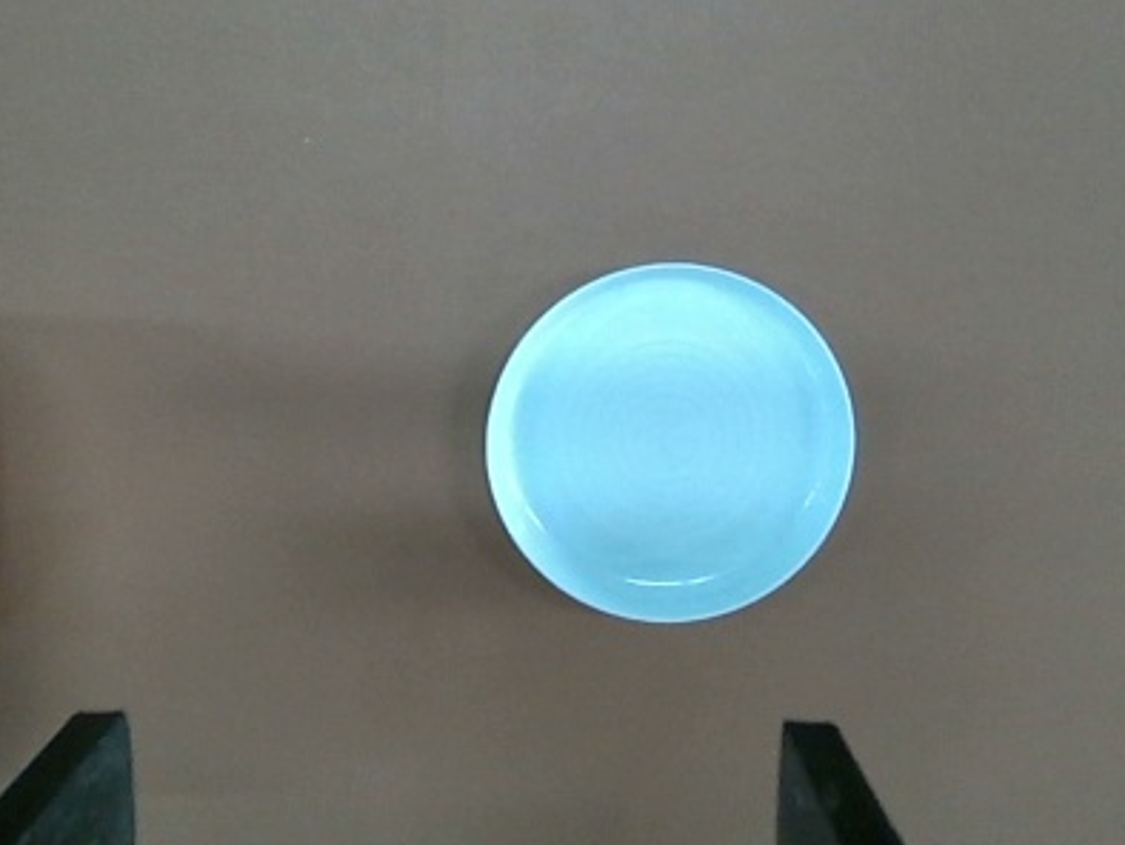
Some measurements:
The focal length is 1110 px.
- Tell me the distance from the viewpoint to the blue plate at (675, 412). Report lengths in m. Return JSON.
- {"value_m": 0.568}
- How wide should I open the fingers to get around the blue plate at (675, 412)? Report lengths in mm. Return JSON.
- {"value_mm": 186}
